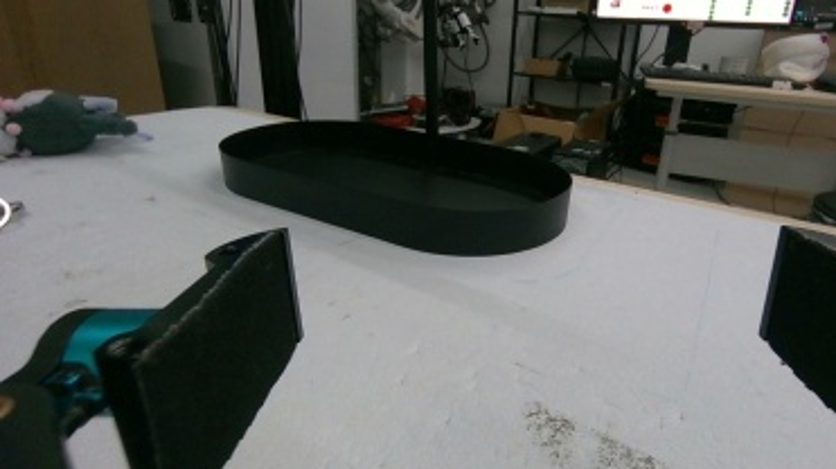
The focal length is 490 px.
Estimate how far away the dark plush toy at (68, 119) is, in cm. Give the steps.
Real size ≈ 5.2 cm
Edge pixels: (68, 93), (68, 152)
Size in the image = 152 - 93 = 59 px
Depth = focal length × real size / size in the image = 490 × 5.2 / 59 = 43.2 cm
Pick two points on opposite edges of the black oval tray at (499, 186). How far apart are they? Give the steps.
Real size ≈ 25.5 cm
Edge pixels: (222, 157), (566, 216)
Size in the image = √((566 - 222)² + (216 - 157)²) = 349 px
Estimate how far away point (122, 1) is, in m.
1.772
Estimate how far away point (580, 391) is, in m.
0.194
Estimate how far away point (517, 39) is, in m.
3.303
